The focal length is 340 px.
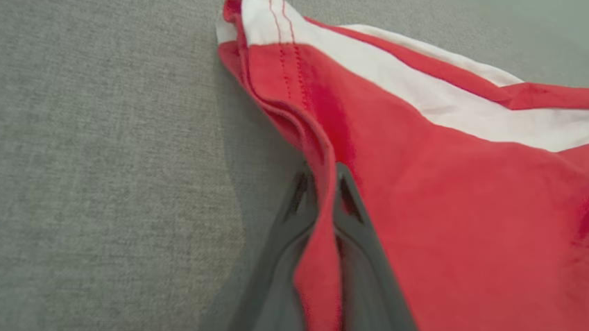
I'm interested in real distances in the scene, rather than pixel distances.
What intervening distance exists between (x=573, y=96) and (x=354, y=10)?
0.17 meters

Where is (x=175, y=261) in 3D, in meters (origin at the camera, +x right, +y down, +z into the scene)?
(-0.035, 0.028, 0.102)

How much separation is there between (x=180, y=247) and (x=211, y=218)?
0.50 inches

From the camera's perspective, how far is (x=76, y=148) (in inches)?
4.14

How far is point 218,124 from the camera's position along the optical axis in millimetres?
127

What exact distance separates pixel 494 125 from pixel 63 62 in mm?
211

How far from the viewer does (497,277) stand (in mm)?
141

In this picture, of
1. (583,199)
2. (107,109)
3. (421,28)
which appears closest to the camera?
(107,109)

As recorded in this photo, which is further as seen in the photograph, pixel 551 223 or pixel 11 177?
pixel 551 223

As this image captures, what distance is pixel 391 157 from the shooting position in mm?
144

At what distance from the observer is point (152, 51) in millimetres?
131

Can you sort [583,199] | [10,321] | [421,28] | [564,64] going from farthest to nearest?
1. [564,64]
2. [421,28]
3. [583,199]
4. [10,321]

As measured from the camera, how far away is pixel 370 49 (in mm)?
179

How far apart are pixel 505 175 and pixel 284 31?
0.13 meters

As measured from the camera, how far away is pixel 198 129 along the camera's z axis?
0.12m

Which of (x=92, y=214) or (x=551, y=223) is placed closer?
(x=92, y=214)

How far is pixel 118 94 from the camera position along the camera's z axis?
11.8cm

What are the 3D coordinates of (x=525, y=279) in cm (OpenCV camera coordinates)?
(10.4, 5.2, 14.6)

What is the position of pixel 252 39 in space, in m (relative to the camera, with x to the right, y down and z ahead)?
(-0.017, -0.051, 0.137)

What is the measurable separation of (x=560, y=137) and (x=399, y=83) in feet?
0.41

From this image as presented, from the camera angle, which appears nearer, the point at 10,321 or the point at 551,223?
the point at 10,321

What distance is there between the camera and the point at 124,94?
11.9 centimetres

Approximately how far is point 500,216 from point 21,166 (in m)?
0.19
